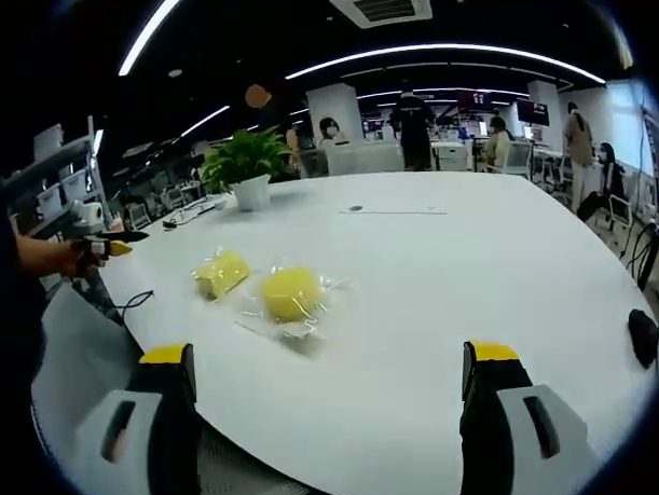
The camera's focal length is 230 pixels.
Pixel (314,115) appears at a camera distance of 483 centimetres.
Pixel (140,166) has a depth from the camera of 394 centimetres.
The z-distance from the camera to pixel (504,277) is 26 centimetres.
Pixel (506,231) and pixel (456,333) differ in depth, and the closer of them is pixel (456,333).
